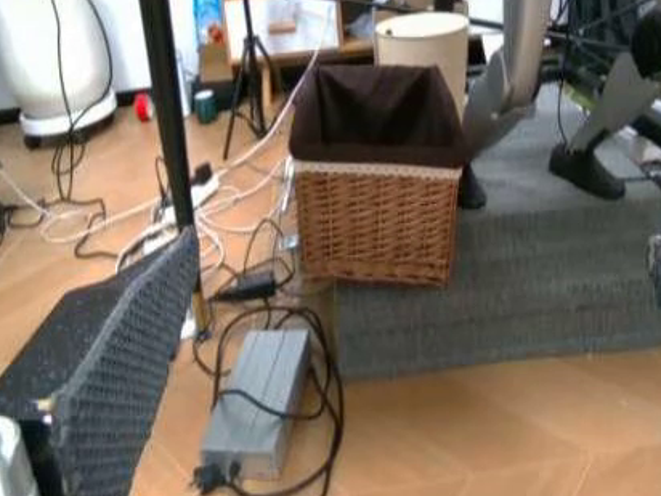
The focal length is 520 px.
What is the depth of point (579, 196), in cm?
123.1
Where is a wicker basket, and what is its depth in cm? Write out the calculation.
Location: (374, 220)
Edges: (299, 218), (454, 226)
Span in pixels = √((454 - 299)² + (226 - 218)²) = 155 px
Physical span ≈ 29.1 cm
Depth = focal length · physical span / span in pixels = 520 · 29.1 / 155 = 97.6 cm
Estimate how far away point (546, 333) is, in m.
0.995
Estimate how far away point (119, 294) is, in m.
0.091
